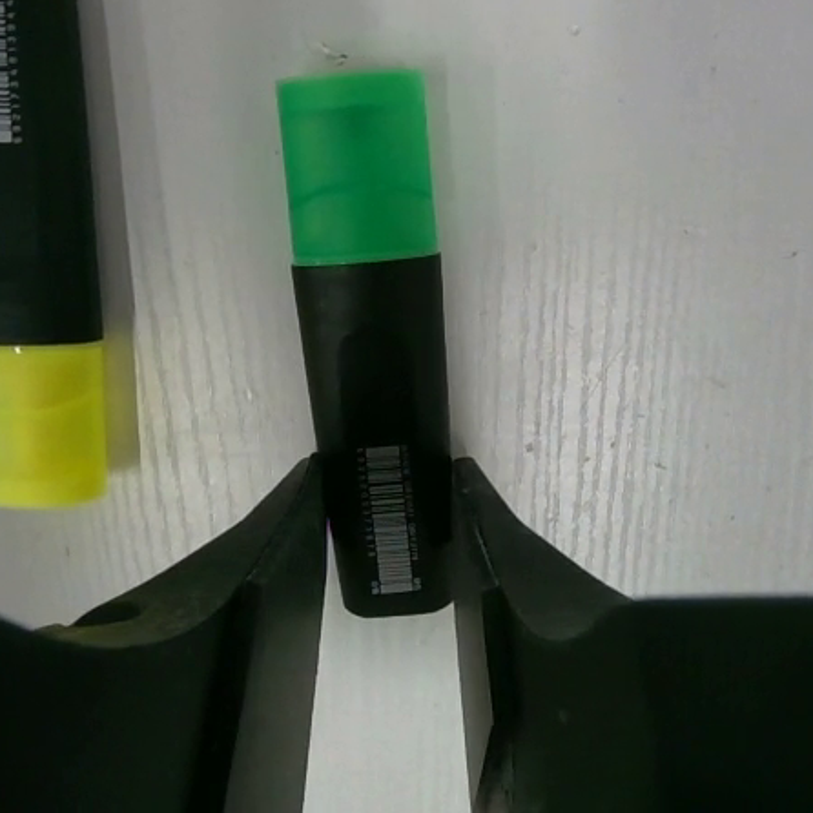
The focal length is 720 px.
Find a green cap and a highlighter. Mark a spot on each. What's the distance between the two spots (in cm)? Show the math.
Green cap: pixel (354, 137), depth ≈ 11.8 cm
Highlighter: pixel (2, 2), depth ≈ 12.0 cm
Offset across the image ≈ 6.4 cm
Depth offset = 12.0 − 11.8 = 0.2 cm
Straight-line distance = √(offset across the image² + depth offset²) = √(6.4² + 0.2²) = 6.4 cm
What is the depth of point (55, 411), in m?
0.13
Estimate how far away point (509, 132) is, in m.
0.14
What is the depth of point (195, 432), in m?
0.15
